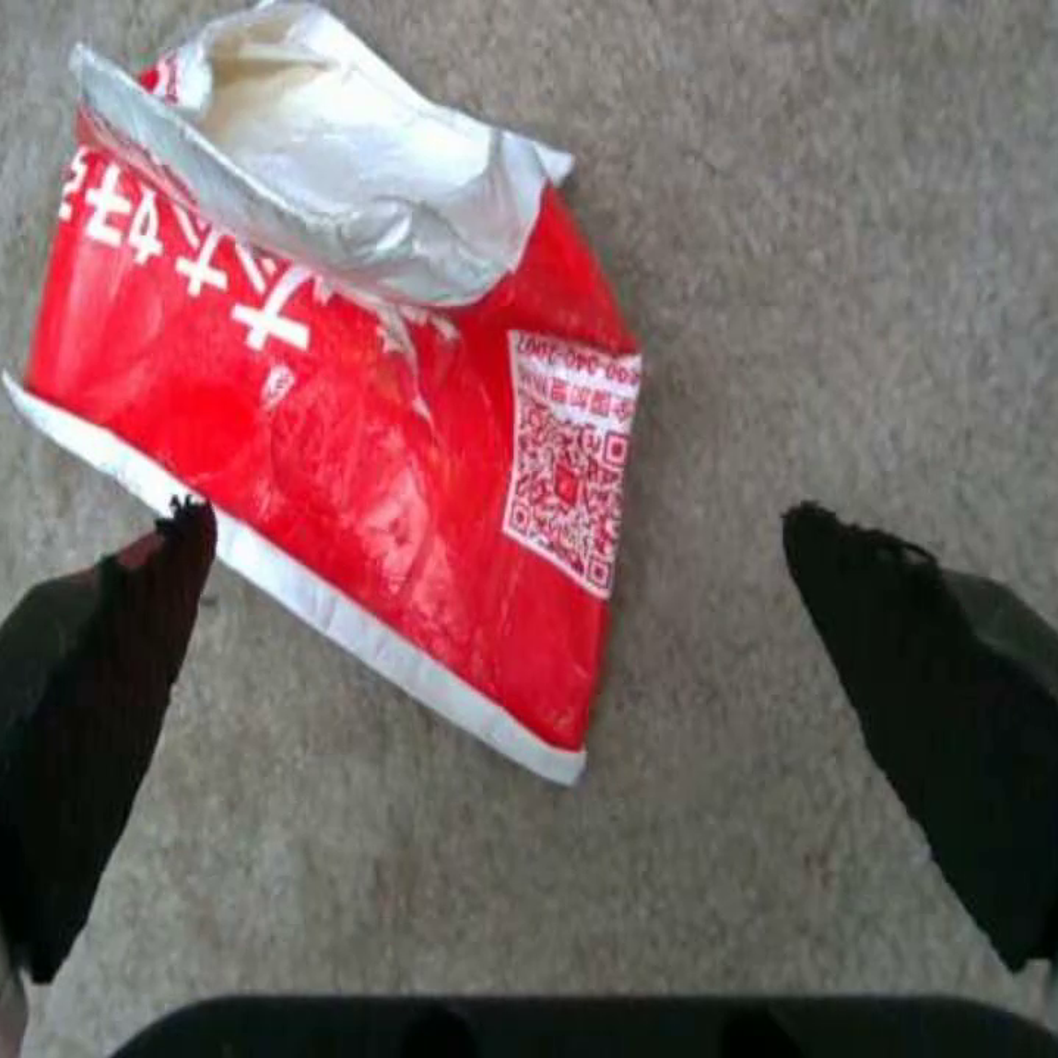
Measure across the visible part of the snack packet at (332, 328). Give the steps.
True span ~ 15.6 cm
Endpoints: (67, 163), (621, 507)
Apparent span = sqrt((621 - 67)**2 + (507 - 163)**2) = 652 px
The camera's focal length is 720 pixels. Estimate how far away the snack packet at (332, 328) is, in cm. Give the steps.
Depth = focal length * true span / apparent span = 720 * 15.6 / 652 = 17.2 cm
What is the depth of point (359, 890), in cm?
17.1
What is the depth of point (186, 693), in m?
0.189
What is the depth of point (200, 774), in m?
0.186
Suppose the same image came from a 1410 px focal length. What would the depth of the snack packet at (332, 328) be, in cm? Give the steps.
Depth = focal length * true span / apparent span = 1410 * 15.6 / 652 = 33.7 cm
